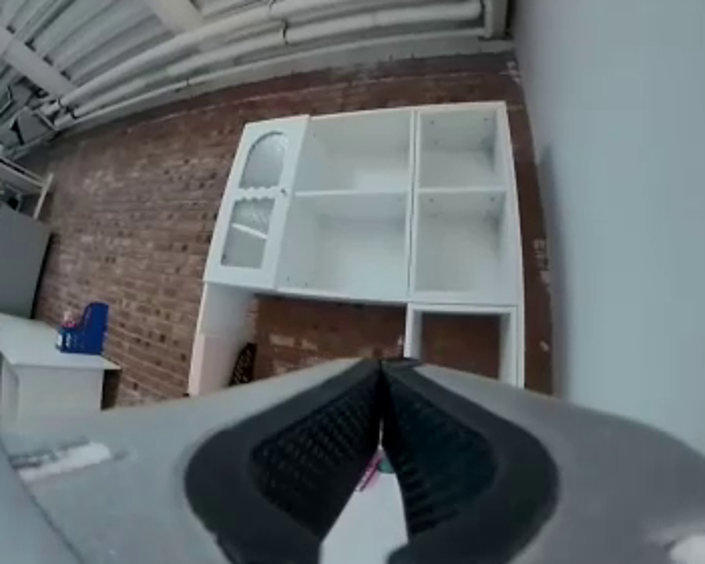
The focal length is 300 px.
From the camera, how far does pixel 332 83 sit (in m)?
1.44

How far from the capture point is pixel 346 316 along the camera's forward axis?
47.18 inches

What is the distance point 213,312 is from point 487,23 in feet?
5.58

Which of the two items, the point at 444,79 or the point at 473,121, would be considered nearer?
the point at 473,121

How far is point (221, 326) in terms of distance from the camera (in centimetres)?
112.7

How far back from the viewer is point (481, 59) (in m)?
1.19

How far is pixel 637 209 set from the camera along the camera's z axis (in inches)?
17.15

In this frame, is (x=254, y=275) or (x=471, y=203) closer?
(x=471, y=203)

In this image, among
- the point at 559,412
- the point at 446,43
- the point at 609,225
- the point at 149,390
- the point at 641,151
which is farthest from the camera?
the point at 149,390

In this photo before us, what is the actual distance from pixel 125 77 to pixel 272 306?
7.013ft

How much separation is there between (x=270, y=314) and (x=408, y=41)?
153.8 centimetres

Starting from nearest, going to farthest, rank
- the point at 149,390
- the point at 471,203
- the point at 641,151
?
the point at 641,151
the point at 471,203
the point at 149,390

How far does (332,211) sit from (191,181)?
3.475 feet

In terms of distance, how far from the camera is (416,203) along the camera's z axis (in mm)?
846

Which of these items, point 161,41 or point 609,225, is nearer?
point 609,225

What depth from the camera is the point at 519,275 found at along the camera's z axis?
0.72 meters

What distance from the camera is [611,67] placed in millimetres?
409

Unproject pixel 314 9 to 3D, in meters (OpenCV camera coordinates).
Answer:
(-0.212, -1.232, 1.030)

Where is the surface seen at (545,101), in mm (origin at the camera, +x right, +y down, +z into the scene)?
(723, -642, 853)

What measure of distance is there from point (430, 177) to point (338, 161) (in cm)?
40.8

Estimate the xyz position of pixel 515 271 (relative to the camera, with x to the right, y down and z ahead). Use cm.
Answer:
(42.0, -1.1, 72.8)

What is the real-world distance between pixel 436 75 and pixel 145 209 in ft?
6.27

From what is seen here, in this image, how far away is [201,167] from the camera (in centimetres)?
161.0
